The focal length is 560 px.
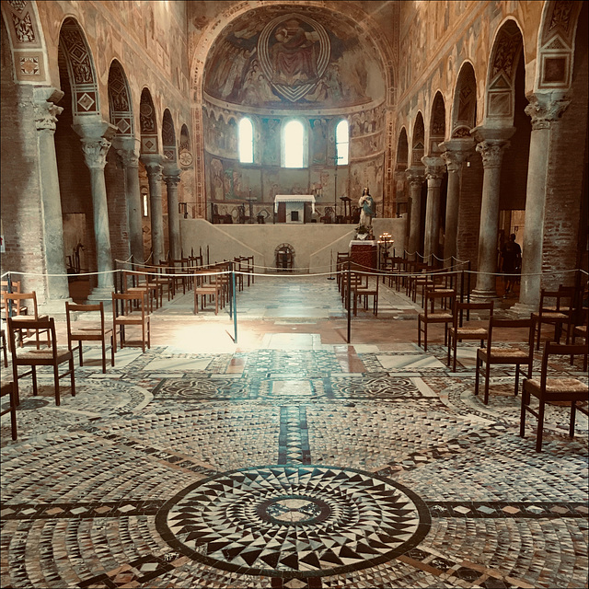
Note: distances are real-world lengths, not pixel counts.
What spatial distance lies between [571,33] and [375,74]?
19.8 metres

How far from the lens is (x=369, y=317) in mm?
12789

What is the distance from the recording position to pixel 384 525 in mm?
3854

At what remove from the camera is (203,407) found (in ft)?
21.0

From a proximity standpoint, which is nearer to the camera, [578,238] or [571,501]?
[571,501]

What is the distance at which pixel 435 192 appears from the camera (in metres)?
19.9

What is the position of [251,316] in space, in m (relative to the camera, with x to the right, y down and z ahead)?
(-1.00, 0.50, 12.92)

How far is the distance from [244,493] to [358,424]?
1854 mm

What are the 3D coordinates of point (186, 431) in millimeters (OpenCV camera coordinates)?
(-1105, 1396, 5672)

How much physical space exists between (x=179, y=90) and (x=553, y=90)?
58.3 ft

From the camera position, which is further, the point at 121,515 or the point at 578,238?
the point at 578,238

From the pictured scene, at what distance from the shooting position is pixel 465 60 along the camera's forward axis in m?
15.4

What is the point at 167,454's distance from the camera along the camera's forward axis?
511 cm

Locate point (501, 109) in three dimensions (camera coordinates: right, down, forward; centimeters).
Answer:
(505, -453, 1357)

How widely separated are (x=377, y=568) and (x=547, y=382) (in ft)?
9.09

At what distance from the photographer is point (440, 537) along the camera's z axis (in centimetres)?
370

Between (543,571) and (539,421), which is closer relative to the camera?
(543,571)

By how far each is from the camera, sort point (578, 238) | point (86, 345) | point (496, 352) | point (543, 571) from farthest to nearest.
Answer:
1. point (578, 238)
2. point (86, 345)
3. point (496, 352)
4. point (543, 571)

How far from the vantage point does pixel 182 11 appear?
83.3 feet

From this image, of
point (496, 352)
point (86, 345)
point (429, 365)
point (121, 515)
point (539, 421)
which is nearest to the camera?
point (121, 515)

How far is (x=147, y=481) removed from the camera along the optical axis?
4.54 meters

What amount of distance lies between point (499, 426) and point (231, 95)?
2900cm

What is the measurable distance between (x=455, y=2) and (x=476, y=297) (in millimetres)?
9256
